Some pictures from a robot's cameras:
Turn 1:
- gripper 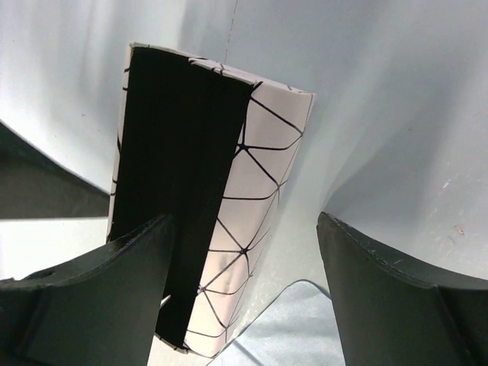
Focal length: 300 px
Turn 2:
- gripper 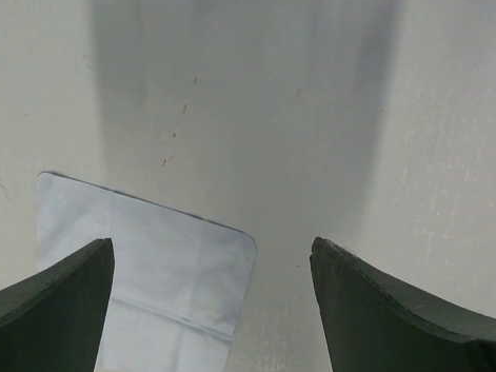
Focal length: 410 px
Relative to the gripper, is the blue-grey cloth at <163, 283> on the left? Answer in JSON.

{"value": true}

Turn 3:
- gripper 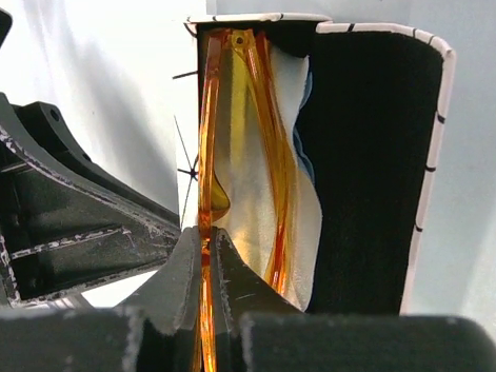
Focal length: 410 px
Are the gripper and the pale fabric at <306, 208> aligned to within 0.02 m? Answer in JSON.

{"value": false}

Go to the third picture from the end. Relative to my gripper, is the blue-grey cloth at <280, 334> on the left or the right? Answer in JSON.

{"value": "right"}

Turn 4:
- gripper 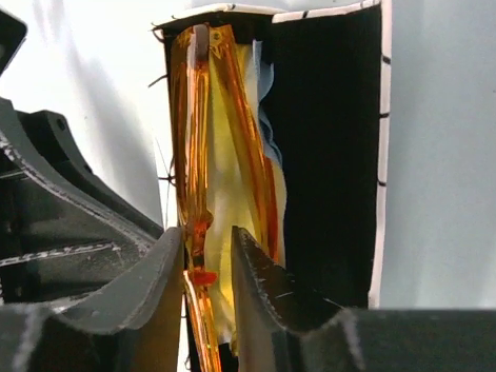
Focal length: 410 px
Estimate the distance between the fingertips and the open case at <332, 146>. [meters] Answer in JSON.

{"value_m": 0.058}

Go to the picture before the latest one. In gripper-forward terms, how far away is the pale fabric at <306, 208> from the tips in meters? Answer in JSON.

{"value_m": 0.006}

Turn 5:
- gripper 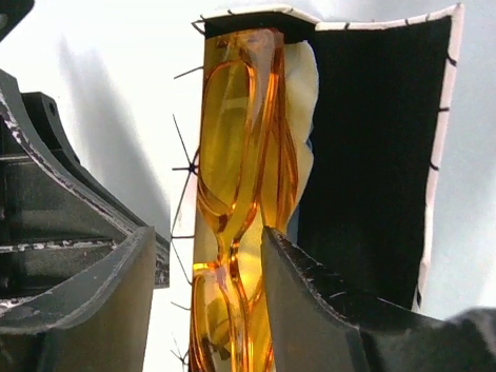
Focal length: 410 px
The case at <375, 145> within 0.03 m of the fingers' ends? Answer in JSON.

{"value": false}

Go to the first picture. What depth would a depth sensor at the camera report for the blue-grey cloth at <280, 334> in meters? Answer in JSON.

{"value_m": 0.180}

